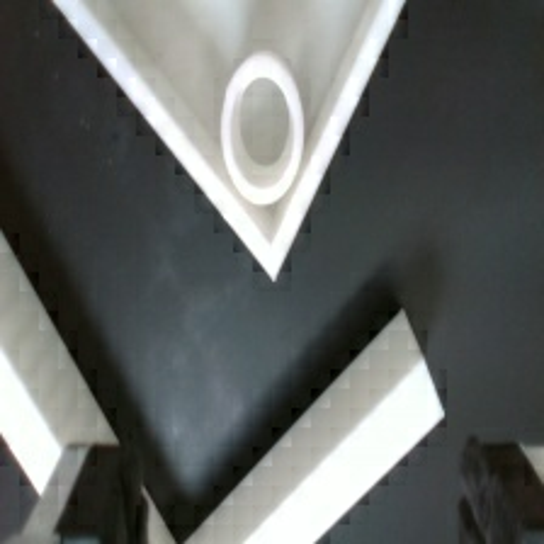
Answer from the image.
Guess how far the point at (290, 457) is from the lens. In cm, please. Answer in JSON.

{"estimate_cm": 19.5}

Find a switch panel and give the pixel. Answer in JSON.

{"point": null}

Work out how far the panel at (329, 74) is from the camera's viewpoint. In cm, please. Answer in JSON.

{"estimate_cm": 17.2}

